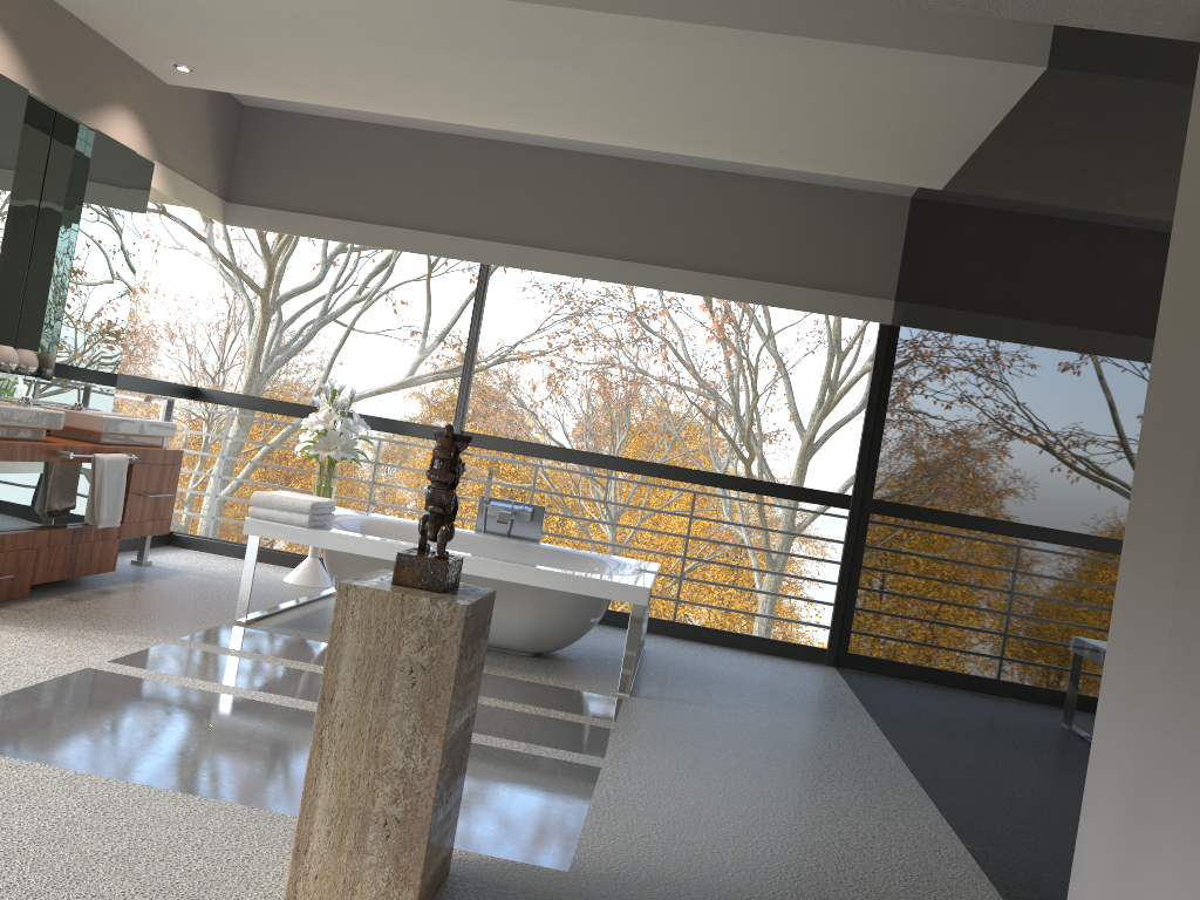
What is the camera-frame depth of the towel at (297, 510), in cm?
504.5
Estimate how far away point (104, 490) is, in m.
5.05
